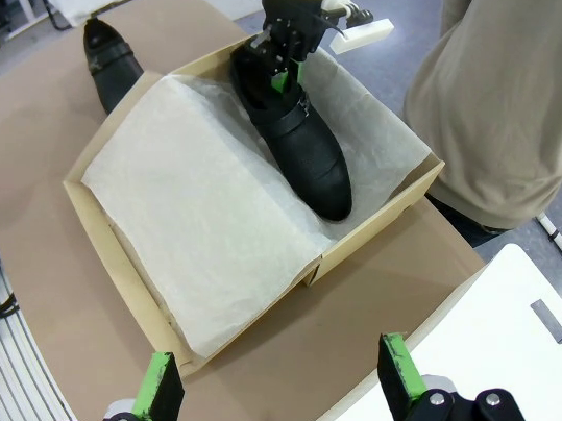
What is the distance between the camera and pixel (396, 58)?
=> 208.1 centimetres
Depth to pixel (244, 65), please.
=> 45.1 centimetres
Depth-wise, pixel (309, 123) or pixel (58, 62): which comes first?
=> pixel (309, 123)
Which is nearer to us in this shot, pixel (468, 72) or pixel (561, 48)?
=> pixel (561, 48)
